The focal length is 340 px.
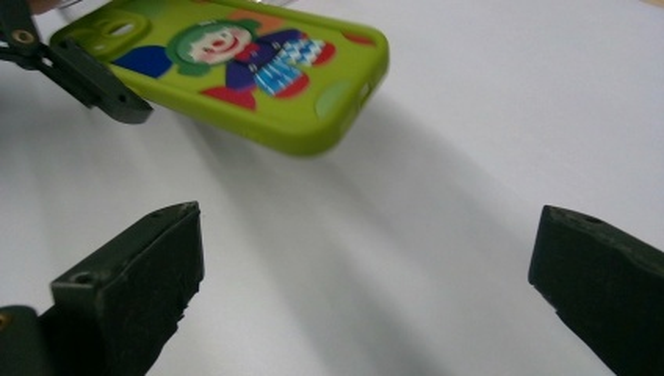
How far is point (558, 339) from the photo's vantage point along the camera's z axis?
154 mm

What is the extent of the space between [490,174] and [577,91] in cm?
9.4

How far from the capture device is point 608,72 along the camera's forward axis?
233mm

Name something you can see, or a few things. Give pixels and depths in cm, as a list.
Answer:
- green phone case (252, 65): 14.2 cm

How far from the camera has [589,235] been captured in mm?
71

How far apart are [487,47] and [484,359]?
22.2 cm

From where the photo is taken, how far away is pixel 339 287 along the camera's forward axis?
18.0 centimetres

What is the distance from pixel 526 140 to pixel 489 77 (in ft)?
0.20

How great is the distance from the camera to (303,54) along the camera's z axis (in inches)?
5.66

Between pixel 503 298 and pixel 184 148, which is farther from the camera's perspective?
pixel 184 148

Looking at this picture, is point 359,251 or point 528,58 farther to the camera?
point 528,58

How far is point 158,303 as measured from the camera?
6.9 cm

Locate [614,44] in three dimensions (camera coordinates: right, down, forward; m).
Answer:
(0.206, -0.104, 0.246)

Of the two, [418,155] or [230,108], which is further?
[418,155]

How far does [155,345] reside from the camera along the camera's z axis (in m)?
0.07

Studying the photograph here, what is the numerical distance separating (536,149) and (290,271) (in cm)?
16.5

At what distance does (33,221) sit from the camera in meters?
0.23

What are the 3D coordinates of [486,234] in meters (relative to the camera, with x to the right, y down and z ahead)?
(0.084, 0.025, 0.184)
